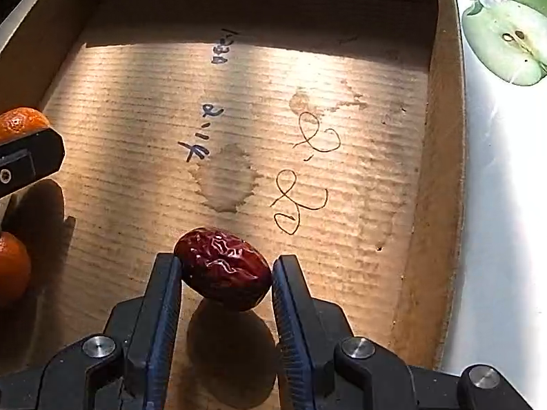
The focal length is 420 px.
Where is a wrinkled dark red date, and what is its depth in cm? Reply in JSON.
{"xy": [226, 270], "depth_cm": 11.9}
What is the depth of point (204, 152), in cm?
17.0
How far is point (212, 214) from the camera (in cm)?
15.7
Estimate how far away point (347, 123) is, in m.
0.16
